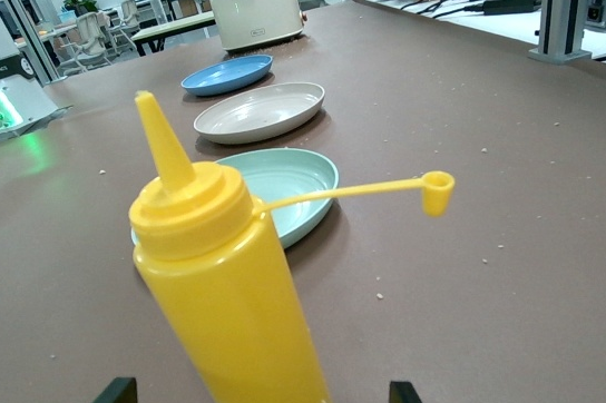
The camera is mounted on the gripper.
Prompt: To get the yellow conical squeeze bottle at pixel (209,258) straight ahead of the gripper, up or down in its camera view?
Response: up

Prompt: Tell me whether the yellow conical squeeze bottle at pixel (209,258) is left or right of the end effector.
Response: left

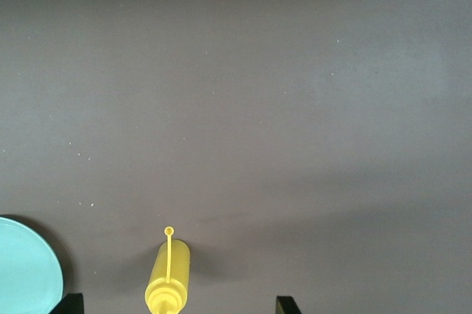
Prompt: Tell me whether the yellow squeeze bottle at pixel (165,295) is left or right of the end effector.
Response: left

